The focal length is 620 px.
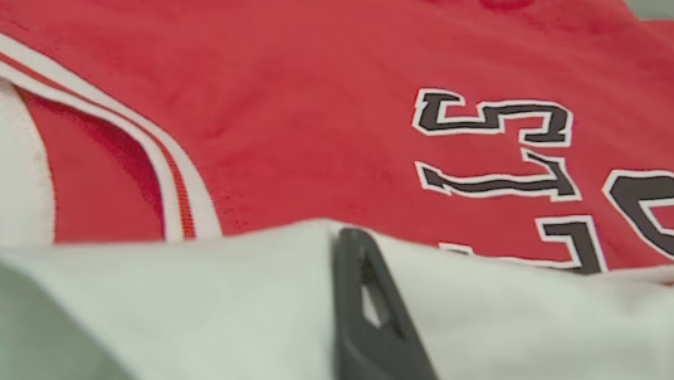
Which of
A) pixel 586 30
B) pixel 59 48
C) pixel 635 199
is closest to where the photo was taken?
pixel 59 48

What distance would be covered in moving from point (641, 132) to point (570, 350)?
0.184 meters

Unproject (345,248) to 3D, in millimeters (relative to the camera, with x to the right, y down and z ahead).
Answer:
(1, 9, 96)

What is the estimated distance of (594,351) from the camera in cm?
10.2

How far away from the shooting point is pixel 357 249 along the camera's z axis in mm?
97

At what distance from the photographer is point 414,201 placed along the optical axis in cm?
18.7

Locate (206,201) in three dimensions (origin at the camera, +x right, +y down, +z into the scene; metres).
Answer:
(-0.034, 0.003, 0.162)

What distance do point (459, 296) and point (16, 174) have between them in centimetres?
11.3

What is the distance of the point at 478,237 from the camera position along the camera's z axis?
186mm

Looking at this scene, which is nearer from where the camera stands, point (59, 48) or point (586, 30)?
point (59, 48)

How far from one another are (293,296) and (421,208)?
10.7 cm

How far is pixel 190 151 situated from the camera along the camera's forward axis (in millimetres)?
171

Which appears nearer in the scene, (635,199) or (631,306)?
(631,306)

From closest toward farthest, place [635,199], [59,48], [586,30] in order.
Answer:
1. [59,48]
2. [635,199]
3. [586,30]

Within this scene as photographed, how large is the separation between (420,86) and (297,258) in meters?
0.149

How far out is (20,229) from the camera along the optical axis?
0.142m

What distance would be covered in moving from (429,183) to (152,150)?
0.277 ft

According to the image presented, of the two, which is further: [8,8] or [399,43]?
[399,43]

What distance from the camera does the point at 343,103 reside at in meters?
0.205

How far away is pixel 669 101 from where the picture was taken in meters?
0.283

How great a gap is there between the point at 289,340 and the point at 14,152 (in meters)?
0.112

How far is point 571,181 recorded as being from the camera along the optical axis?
0.714 feet

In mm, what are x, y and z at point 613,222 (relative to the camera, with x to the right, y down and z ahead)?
(92, 11, 208)
